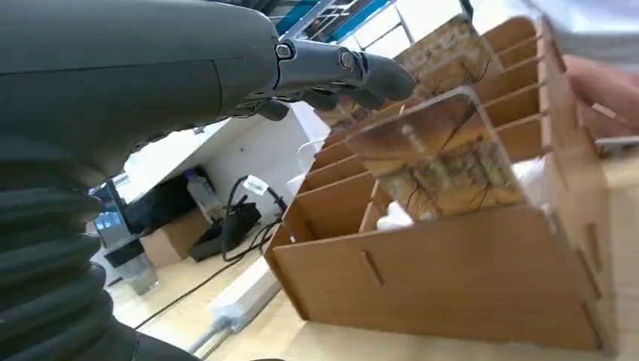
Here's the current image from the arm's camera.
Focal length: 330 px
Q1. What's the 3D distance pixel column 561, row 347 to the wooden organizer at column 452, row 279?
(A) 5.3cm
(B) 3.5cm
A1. A

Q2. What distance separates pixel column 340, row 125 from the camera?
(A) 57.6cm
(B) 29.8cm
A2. B

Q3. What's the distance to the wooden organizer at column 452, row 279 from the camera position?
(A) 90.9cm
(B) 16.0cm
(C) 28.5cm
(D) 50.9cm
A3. B

